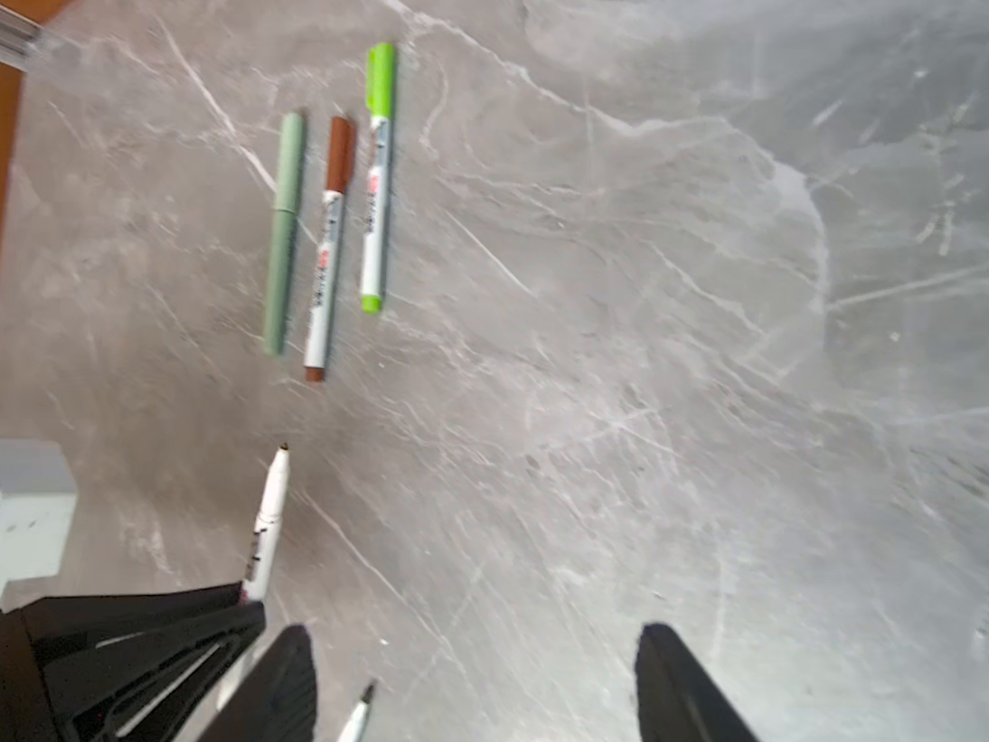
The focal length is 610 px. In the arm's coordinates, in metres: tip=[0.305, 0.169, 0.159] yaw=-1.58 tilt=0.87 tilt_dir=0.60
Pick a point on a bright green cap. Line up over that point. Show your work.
Bright green cap: pixel (382, 55)
Where the gripper would land: (712, 544)
Gap right in the picture ≈ -0.153 m
Gap up in the picture ≈ 0.228 m
Picture right, in the arm's axes = (cos(yaw), sin(yaw)) = (cos(-1.58), sin(-1.58)) = (-0.009, -1.000)
Picture up, in the arm's axes = (-sin(yaw), cos(yaw)) = (1.000, -0.009)
Move = gap right × picture right + gap up × picture up = -0.153 × (-0.009, -1.000) + 0.228 × (1.000, -0.009) = (0.229, 0.151) m
Target = tip + move = (0.305, 0.169) + (0.229, 0.151) = (0.534, 0.320) m
Distance to move = √(0.229² + 0.151²) = 0.274 m
Lined up already (within 0.02 m)? 0.274 ≥ 0.02, so no
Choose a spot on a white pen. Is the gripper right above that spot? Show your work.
White pen: pixel (341, 153)
Where the gripper would land: (712, 544)
Gap right in the picture ≈ -0.185 m
Gap up in the picture ≈ 0.183 m
Picture right, in the arm's axes = (cos(yaw), sin(yaw)) = (cos(-1.58), sin(-1.58)) = (-0.009, -1.000)
Picture up, in the arm's axes = (-sin(yaw), cos(yaw)) = (1.000, -0.009)
Move = gap right × picture right + gap up × picture up = -0.185 × (-0.009, -1.000) + 0.183 × (1.000, -0.009) = (0.185, 0.183) m
Target = tip + move = (0.305, 0.169) + (0.185, 0.183) = (0.490, 0.352) m
Distance to move = √(0.185² + 0.183²) = 0.260 m
Lined up (within 0.02 m)? 0.260 ≥ 0.02, so no
